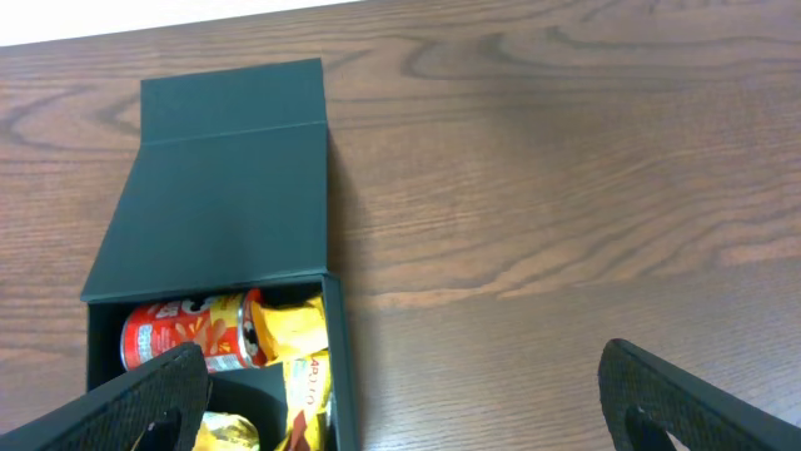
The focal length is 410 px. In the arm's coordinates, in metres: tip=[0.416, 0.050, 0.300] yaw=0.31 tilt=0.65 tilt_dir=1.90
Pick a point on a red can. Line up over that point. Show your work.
Red can: pixel (209, 321)
Going straight down, the gripper lands at: (402, 328)
Offset right in the image ≈ -0.158 m
Offset up in the image ≈ 0.006 m
Image right, in the arm's axes = (cos(yaw), sin(yaw)) = (cos(0.31), sin(0.31)) = (0.952, 0.305)
Image up, in the arm's axes = (-sin(yaw), cos(yaw)) = (-0.305, 0.952)
Move = offset right · image right + offset up · image up = -0.158 · (0.952, 0.305) + 0.006 · (-0.305, 0.952) = (-0.152, -0.042) m
Goal = tip + move = (0.416, 0.050) + (-0.152, -0.042) = (0.264, 0.008) m
Length of the move = √((-0.152)² + (-0.042)²) = 0.158 m
Lined up already (within 0.02 m)? 0.158 ≥ 0.02, so no
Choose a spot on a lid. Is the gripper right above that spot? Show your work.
Lid: pixel (218, 226)
Going straight down, the gripper lands at: (402, 328)
Offset right in the image ≈ -0.163 m
Offset up in the image ≈ 0.089 m
Image right, in the arm's axes = (cos(yaw), sin(yaw)) = (cos(0.31), sin(0.31)) = (0.952, 0.305)
Image up, in the arm's axes = (-sin(yaw), cos(yaw)) = (-0.305, 0.952)
Move = offset right · image right + offset up · image up = -0.163 · (0.952, 0.305) + 0.089 · (-0.305, 0.952) = (-0.182, 0.035) m
Goal = tip + move = (0.416, 0.050) + (-0.182, 0.035) = (0.234, 0.085) m
Length of the move = √((-0.182)² + 0.035²) = 0.185 m
Lined up (within 0.02 m)? 0.185 ≥ 0.02, so no
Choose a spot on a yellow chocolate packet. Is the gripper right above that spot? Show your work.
Yellow chocolate packet: pixel (307, 371)
Going straight down, the gripper lands at: (402, 328)
Offset right in the image ≈ -0.086 m
Offset up in the image ≈ -0.038 m
Image right, in the arm's axes = (cos(yaw), sin(yaw)) = (cos(0.31), sin(0.31)) = (0.952, 0.305)
Image up, in the arm's axes = (-sin(yaw), cos(yaw)) = (-0.305, 0.952)
Move = offset right · image right + offset up · image up = -0.086 · (0.952, 0.305) + (-0.038) · (-0.305, 0.952) = (-0.070, -0.062) m
Goal = tip + move = (0.416, 0.050) + (-0.070, -0.062) = (0.346, -0.012) m
Length of the move = √((-0.070)² + (-0.062)²) = 0.094 m
Lined up (within 0.02 m)? 0.094 ≥ 0.02, so no
